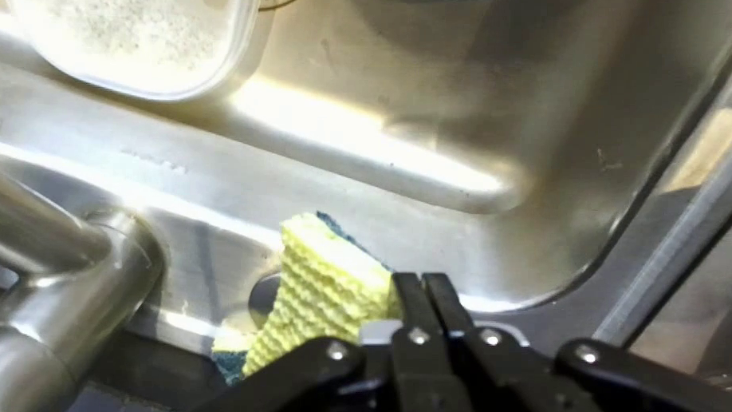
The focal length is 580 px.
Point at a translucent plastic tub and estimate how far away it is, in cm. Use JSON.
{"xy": [134, 29], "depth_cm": 34.6}
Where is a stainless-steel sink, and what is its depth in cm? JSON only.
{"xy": [460, 108], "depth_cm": 38.0}
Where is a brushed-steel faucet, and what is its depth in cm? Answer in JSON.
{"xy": [37, 348], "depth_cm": 23.8}
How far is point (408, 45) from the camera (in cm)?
37.2
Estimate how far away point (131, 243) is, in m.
0.30
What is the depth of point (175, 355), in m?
0.37
